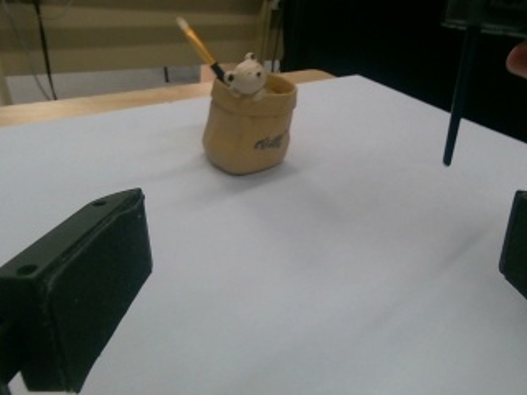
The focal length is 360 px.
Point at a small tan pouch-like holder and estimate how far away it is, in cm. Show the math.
Pixel: (247, 125)
Edge pixels: (210, 116), (289, 130)
Size in pixels = √((289 − 210)² + (130 − 116)²) = 80 px
True size ≈ 7.4 cm
Distance from the camera = focal length × true size / size in pixels = 360 × 7.4 / 80 = 33.3 cm
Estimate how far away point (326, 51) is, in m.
1.374
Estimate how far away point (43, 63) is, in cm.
131.5
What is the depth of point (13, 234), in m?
0.233
